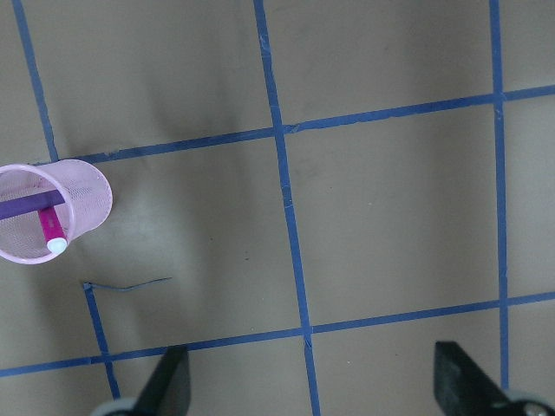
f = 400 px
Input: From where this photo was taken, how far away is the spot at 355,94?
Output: approx. 0.430 metres
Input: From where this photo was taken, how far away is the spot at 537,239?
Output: approx. 0.467 metres
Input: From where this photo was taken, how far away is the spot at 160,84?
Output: approx. 0.426 metres
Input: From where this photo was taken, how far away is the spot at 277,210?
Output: approx. 0.457 metres
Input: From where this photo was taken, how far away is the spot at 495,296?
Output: approx. 0.481 metres
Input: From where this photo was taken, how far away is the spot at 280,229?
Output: approx. 0.462 metres
